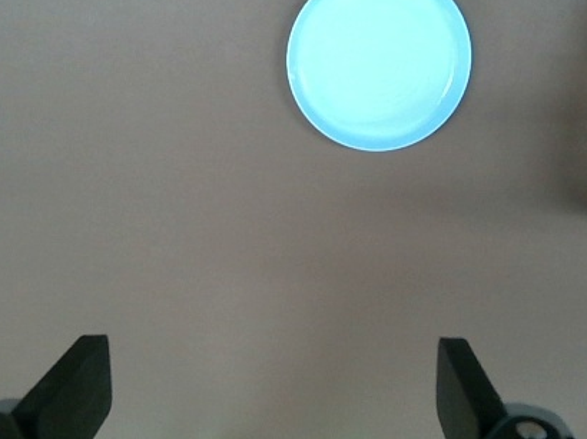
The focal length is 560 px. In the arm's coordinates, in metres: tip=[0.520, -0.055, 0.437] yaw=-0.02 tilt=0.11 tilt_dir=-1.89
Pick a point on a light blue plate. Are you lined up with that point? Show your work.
Light blue plate: at (378, 46)
Going straight down, the gripper lands at: (311, 139)
Gap right in the image ≈ 0.070 m
Gap up in the image ≈ 0.096 m
Image right, in the arm's axes = (cos(yaw), sin(yaw)) = (cos(-0.02), sin(-0.02)) = (1.000, -0.020)
Image up, in the arm's axes = (-sin(yaw), cos(yaw)) = (0.020, 1.000)
Move = gap right · image right + gap up · image up = 0.070 · (1.000, -0.020) + 0.096 · (0.020, 1.000) = (0.072, 0.095) m
Target = tip + move = (0.520, -0.055) + (0.072, 0.095) = (0.592, 0.040) m
Length of the move = √(0.072² + 0.095²) = 0.119 m
Lined up (within 0.02 m)? 0.119 ≥ 0.02, so no
